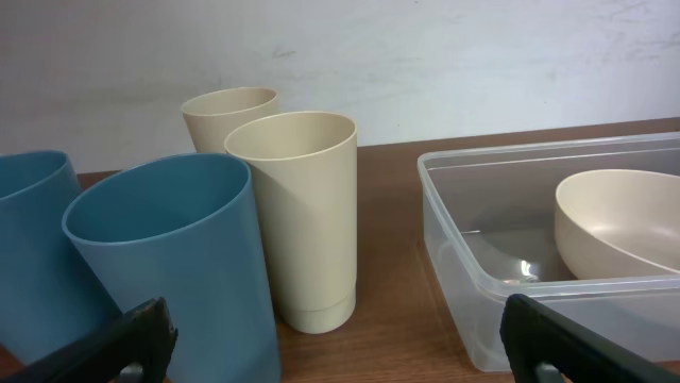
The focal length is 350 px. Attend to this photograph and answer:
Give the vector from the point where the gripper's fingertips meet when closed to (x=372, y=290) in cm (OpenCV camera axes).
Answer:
(3.0, 6.0, 23.5)

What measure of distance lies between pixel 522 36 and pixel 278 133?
19.91 inches

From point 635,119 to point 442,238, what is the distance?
2.109ft

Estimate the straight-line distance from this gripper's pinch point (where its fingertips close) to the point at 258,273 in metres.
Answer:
0.122

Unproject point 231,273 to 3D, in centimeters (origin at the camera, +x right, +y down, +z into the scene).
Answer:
(-5.9, 4.3, 18.3)

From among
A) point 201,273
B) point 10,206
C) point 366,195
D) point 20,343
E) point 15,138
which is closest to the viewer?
point 201,273

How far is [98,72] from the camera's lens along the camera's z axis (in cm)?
55.5

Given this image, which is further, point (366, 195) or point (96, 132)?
point (96, 132)

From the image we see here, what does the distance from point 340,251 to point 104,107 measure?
548mm

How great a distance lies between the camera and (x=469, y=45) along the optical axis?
22.68 inches

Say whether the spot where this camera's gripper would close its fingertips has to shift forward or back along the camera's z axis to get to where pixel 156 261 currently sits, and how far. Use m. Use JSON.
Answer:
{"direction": "forward", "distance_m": 0.066}

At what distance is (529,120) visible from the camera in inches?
25.44

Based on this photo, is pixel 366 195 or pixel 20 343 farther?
pixel 366 195

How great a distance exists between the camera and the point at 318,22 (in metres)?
0.547

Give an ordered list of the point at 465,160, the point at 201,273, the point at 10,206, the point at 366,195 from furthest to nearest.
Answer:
the point at 366,195 → the point at 465,160 → the point at 10,206 → the point at 201,273

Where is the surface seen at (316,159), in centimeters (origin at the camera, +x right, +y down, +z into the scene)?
(-1.6, -2.0, 21.1)

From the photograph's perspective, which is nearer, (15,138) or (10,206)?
(10,206)

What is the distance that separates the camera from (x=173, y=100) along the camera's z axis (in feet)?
1.919

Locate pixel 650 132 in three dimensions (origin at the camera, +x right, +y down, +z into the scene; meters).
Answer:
(0.551, -0.107, 0.609)

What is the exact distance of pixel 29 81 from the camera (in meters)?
0.553

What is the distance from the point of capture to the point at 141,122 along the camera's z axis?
0.598 metres

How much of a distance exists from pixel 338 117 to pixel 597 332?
230 millimetres

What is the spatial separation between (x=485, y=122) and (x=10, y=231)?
25.93 inches

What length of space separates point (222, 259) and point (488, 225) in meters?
0.308

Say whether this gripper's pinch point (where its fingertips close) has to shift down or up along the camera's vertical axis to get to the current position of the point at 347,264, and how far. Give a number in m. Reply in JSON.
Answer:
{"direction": "down", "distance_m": 0.023}

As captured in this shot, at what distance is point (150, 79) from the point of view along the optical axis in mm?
567

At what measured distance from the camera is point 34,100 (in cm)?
56.8
